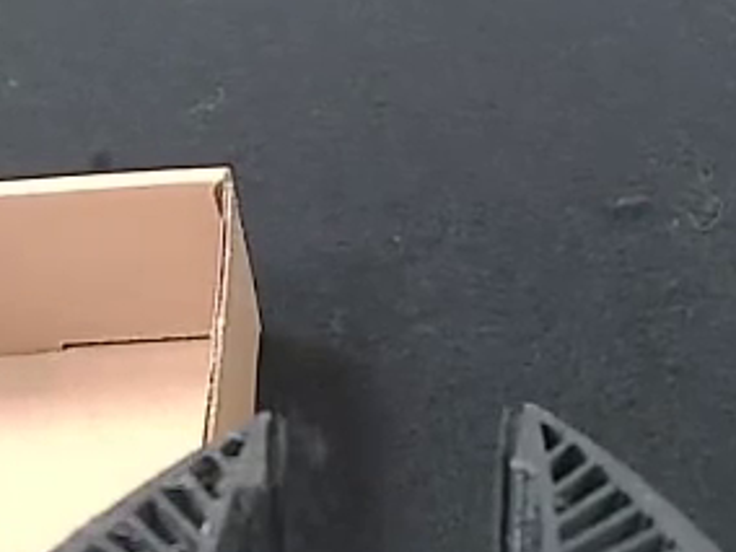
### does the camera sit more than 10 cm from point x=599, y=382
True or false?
True

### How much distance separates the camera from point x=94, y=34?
40.9 cm

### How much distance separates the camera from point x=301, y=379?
28.5 cm

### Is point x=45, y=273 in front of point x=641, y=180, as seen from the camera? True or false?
True

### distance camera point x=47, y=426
28.1 cm

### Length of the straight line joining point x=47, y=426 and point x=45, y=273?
3.6 cm

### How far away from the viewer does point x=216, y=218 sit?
26.8 cm

